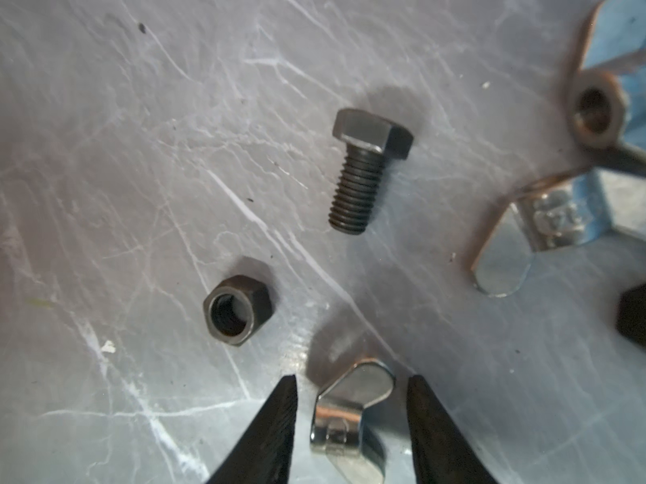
### Which direction on screen, down or up, brings the silver wing nut near [350, 413] to the black hex-head bolt near [363, 172]?
up

### After a forward step of 0.035 m, would the gripper's fingertips sit beyond the black hex-head bolt near [363, 172]? Return a boolean.
True

